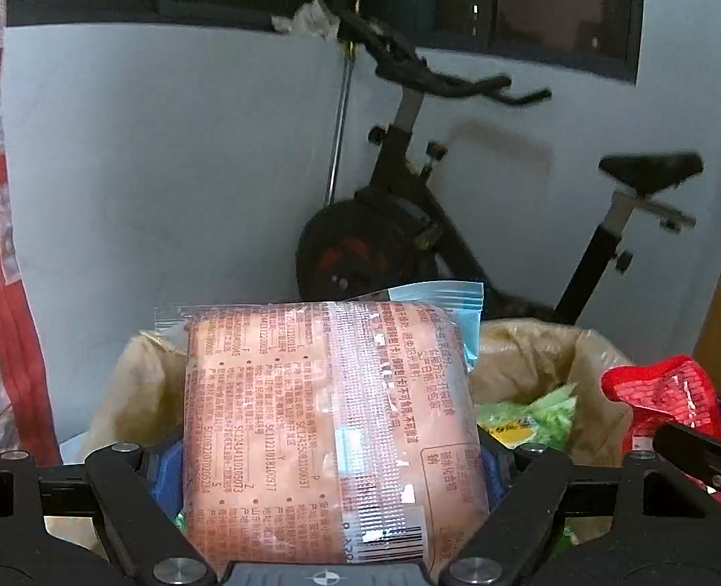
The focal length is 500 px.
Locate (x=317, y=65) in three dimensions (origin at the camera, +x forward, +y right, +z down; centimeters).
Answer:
(145.4, -12.7, -71.1)

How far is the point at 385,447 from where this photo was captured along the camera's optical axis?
0.114 m

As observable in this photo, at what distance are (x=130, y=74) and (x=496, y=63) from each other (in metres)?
0.983

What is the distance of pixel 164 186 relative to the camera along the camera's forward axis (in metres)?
1.137

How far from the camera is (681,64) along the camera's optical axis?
0.986 meters

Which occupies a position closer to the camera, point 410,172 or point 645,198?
point 645,198

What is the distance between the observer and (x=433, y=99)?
1.444m

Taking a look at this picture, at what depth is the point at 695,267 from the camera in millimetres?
1080

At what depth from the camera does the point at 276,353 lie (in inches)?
5.11

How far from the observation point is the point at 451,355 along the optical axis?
0.438 feet

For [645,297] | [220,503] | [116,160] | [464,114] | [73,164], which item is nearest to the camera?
[220,503]

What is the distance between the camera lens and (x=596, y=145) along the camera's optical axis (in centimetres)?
119.1

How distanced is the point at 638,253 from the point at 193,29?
125.8 cm

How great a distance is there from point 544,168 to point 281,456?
1351mm

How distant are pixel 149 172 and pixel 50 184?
0.260 m

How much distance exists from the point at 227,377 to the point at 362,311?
0.136 ft

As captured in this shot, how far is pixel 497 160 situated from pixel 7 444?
135.4cm

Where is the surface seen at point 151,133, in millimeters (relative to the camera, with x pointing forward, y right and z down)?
(1060, -481, -376)

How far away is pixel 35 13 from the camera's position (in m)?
0.763

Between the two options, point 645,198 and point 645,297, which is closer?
point 645,198

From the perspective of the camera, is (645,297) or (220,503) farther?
(645,297)

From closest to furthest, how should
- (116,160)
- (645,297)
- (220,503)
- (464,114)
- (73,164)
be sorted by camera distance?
(220,503)
(73,164)
(116,160)
(645,297)
(464,114)

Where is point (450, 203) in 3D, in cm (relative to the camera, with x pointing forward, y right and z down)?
(150.7, 27.6, -27.3)
